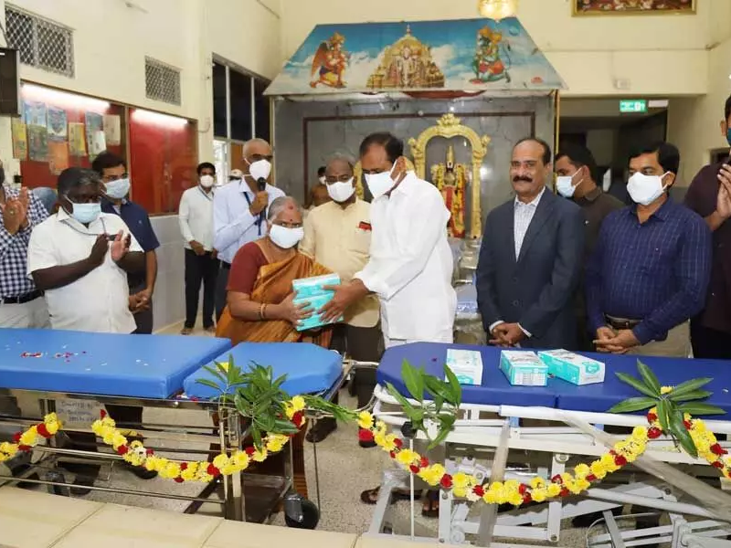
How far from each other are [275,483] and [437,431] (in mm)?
1013

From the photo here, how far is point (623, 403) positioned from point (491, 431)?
1.39 ft

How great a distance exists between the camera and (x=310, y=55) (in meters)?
10.1

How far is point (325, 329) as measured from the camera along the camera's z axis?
3.24 meters

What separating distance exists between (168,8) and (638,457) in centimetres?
702

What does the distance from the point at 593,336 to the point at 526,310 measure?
396mm

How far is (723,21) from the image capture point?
33.1 feet

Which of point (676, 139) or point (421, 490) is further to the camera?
point (676, 139)

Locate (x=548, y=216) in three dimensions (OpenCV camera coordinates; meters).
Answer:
(0.88, -0.27, 2.94)

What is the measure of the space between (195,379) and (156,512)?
0.46 meters

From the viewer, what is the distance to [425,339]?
9.82ft

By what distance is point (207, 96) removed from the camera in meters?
7.85

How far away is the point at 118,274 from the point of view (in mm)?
3282

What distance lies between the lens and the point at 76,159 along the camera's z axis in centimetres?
558

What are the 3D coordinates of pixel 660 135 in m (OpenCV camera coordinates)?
(6.07, -2.85, 12.60)

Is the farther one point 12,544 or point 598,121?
point 598,121

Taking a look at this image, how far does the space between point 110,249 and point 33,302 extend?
2.00 feet

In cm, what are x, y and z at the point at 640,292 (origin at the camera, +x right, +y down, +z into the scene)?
(122, 8, 271)

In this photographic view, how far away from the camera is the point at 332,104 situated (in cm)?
1103

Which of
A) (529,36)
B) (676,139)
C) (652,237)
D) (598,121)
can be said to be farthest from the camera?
(598,121)

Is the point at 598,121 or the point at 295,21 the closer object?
the point at 295,21

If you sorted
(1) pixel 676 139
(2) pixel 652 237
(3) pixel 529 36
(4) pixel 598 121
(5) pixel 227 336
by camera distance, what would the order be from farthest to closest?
1. (4) pixel 598 121
2. (1) pixel 676 139
3. (3) pixel 529 36
4. (5) pixel 227 336
5. (2) pixel 652 237

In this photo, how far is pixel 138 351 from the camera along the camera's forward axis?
96.4 inches
